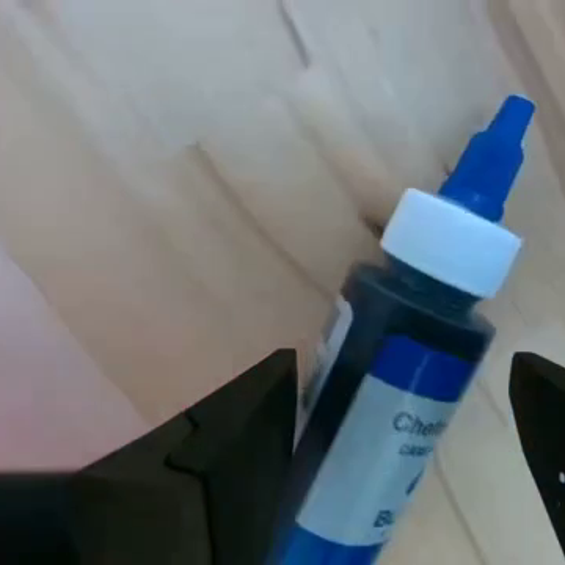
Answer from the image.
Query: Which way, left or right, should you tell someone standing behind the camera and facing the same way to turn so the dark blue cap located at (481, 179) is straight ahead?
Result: Right.
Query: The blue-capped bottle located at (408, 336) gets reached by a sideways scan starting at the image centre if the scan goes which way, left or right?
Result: Right.
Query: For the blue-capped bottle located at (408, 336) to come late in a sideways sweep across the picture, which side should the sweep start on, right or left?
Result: Left.
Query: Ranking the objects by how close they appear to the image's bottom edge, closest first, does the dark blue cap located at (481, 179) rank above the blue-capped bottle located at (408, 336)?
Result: No.
